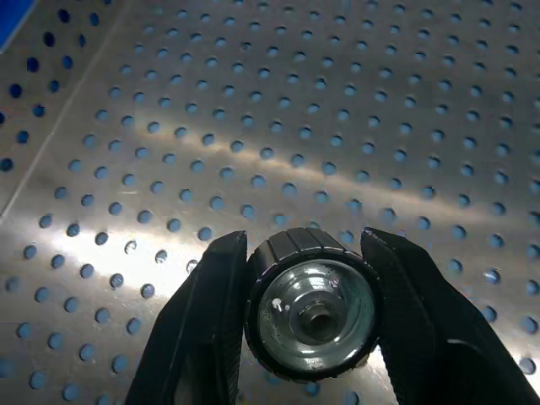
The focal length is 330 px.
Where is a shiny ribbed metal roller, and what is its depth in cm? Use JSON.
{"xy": [314, 308], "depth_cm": 7.7}
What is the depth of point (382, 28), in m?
0.209
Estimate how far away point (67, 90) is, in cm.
19.4
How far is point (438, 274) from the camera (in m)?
0.071
